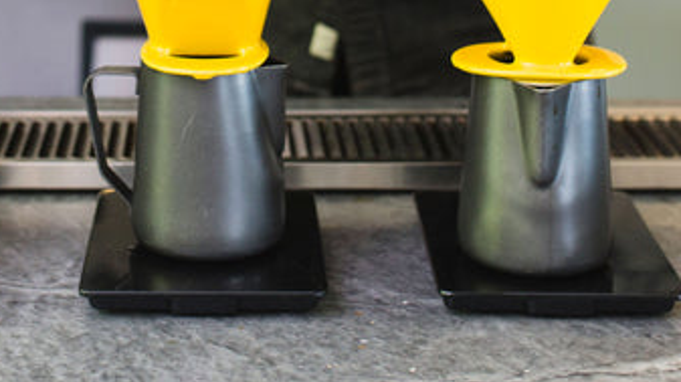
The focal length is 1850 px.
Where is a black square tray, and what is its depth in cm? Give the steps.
Pixel: (203, 279)
Edges: (83, 267), (322, 269)
Size in the image = √((322 − 83)² + (269 − 267)²) = 239 px
Physical size ≈ 15.3 cm
Depth = focal length × physical size ÷ size in the image = 1850 × 15.3 ÷ 239 = 118.4 cm
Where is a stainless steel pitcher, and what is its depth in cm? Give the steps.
Pixel: (203, 160)
Edges: (180, 75), (231, 257)
Size in the image = √((231 − 180)² + (257 − 75)²) = 189 px
Physical size ≈ 12.1 cm
Depth = focal length × physical size ÷ size in the image = 1850 × 12.1 ÷ 189 = 118.4 cm
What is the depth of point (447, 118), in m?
1.482
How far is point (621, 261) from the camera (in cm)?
121.0
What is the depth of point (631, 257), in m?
1.216
